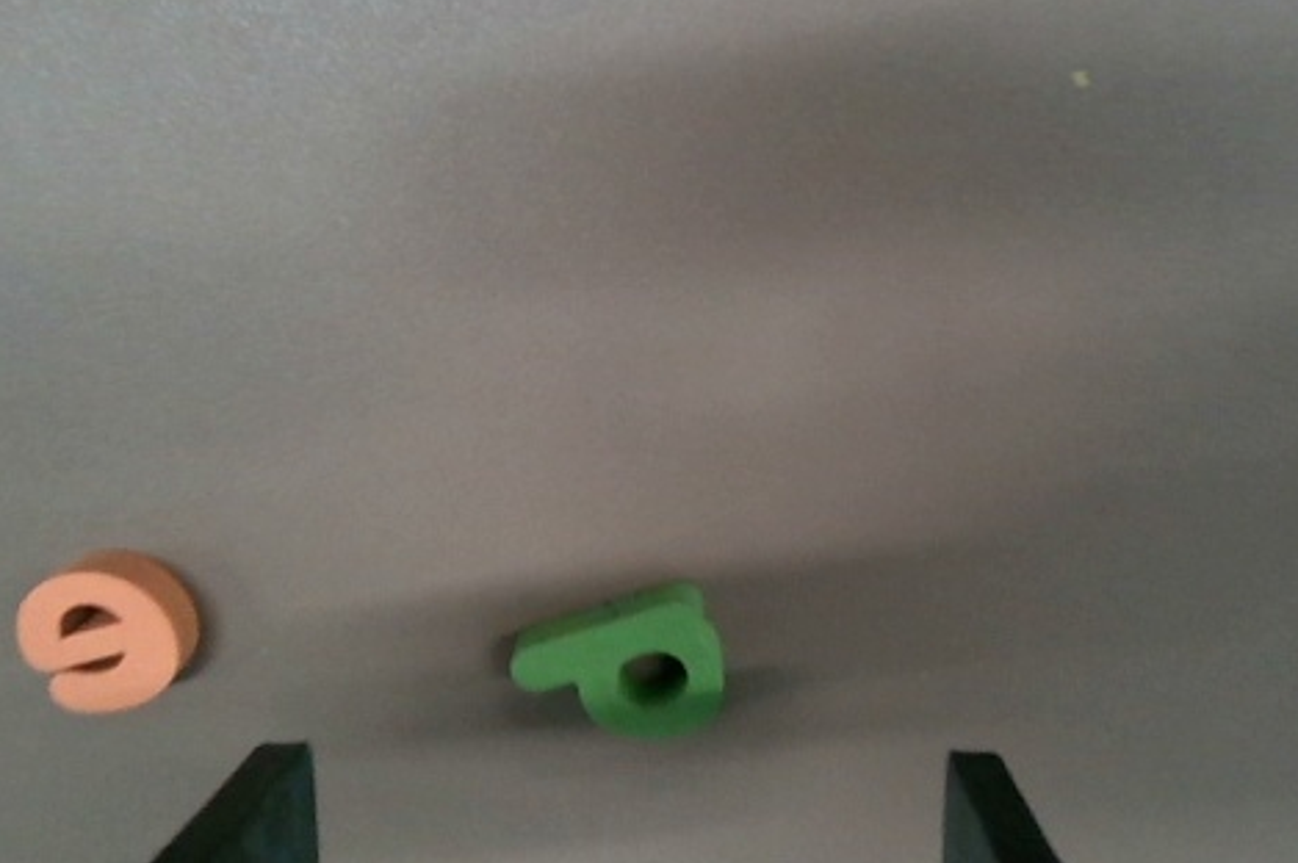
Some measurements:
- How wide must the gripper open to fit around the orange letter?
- 1.0 in
